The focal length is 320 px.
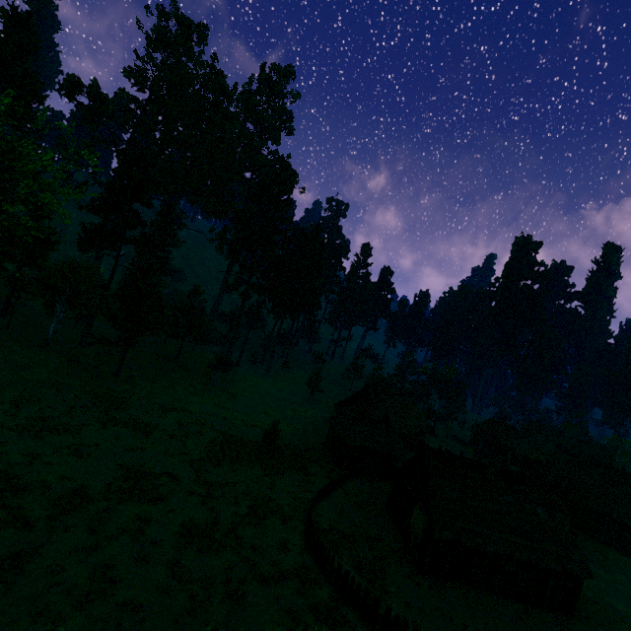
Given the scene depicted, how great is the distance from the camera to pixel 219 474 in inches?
1005

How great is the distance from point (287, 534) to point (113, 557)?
9.87 meters

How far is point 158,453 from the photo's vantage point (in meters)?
25.9

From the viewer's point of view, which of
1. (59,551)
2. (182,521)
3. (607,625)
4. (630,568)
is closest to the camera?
(59,551)

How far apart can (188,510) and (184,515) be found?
56 centimetres

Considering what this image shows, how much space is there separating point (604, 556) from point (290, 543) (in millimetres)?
36203

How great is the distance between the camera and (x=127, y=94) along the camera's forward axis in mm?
51094

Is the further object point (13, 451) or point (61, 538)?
point (13, 451)

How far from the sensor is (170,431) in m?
29.9

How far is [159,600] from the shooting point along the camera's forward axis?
1392cm

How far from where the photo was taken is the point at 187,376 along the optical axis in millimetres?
44344

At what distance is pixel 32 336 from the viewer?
35094mm

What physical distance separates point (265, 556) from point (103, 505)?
10.2 m

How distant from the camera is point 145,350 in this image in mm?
45125

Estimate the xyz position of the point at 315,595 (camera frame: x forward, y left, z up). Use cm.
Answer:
(1556, 2, -1379)

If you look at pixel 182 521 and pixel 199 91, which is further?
pixel 199 91

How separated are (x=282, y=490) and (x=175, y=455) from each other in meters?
9.45

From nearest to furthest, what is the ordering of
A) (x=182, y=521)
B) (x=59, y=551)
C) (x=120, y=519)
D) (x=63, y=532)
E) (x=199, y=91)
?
(x=59, y=551), (x=63, y=532), (x=120, y=519), (x=182, y=521), (x=199, y=91)

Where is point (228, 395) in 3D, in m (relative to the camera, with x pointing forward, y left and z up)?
(44.69, 12.36, -11.38)

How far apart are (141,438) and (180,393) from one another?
12441 mm

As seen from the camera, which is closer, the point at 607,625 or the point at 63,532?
the point at 63,532

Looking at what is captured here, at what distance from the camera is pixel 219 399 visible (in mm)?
42438

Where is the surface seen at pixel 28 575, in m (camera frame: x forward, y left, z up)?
(13.25, 12.07, -10.91)
